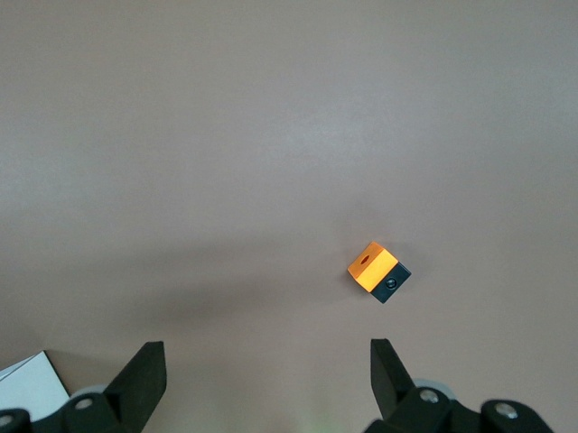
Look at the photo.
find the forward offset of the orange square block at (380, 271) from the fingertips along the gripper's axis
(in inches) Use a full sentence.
The remaining forward travel before the fingers are even with the orange square block at (380, 271) is 15.9 inches.
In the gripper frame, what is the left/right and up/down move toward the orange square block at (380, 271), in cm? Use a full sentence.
To line the gripper up with the orange square block at (380, 271) in its own frame, it should move 16.2 centimetres right and 7.7 centimetres down.
